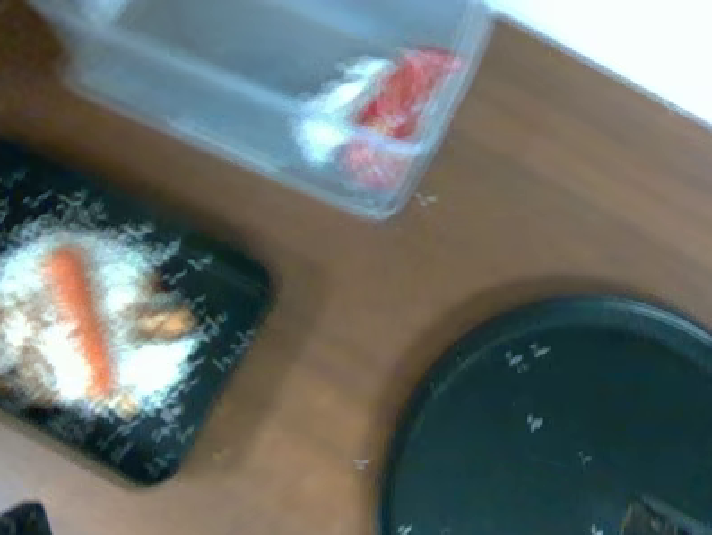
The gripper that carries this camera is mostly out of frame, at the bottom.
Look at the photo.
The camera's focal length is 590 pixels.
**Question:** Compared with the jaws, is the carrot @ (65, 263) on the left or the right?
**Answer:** left

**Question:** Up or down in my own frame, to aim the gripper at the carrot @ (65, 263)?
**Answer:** down

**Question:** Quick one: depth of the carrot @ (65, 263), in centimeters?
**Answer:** 43.6cm

